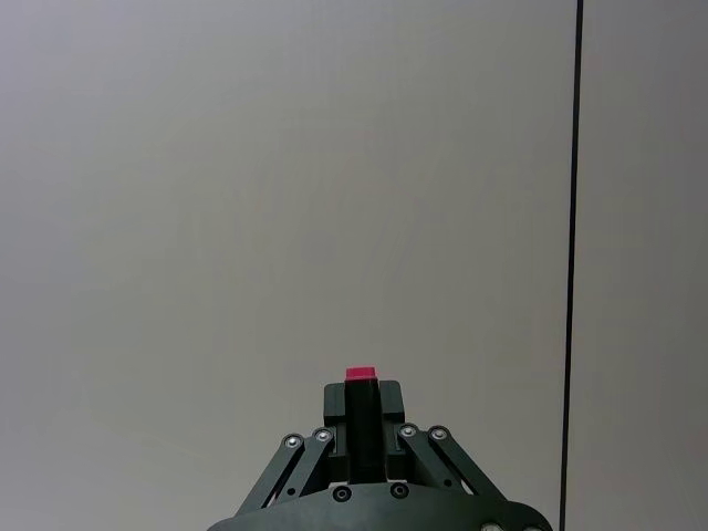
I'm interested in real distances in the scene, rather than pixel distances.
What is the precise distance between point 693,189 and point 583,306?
105 millimetres

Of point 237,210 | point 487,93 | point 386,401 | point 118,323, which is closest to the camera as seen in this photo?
point 386,401

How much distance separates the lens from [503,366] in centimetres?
33.7

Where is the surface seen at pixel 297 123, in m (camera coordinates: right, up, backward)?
(-0.041, 0.108, -0.330)

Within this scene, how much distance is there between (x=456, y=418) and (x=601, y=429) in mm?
109

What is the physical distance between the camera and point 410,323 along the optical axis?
0.34m

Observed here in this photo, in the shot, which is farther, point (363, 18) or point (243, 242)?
point (243, 242)

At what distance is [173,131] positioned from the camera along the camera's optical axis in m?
0.34

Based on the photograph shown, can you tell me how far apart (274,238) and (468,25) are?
0.21 metres

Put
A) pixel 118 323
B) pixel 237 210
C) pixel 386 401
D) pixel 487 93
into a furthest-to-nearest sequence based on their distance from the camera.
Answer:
pixel 118 323
pixel 237 210
pixel 487 93
pixel 386 401

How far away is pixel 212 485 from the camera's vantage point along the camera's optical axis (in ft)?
1.30

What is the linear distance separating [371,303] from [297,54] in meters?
0.20

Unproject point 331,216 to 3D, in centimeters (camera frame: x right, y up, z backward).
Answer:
(-1.6, 3.8, -33.8)

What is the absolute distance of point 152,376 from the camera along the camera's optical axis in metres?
0.39

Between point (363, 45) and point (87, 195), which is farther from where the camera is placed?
point (87, 195)

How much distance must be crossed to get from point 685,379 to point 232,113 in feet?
1.29

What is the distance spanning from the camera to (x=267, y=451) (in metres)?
0.38

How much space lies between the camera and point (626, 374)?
1.059 ft

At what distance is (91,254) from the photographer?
37.5 cm

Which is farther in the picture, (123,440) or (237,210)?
(123,440)

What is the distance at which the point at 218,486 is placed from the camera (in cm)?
39.6

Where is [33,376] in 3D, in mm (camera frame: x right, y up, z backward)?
(-299, -104, -406)

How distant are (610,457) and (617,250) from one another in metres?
0.16
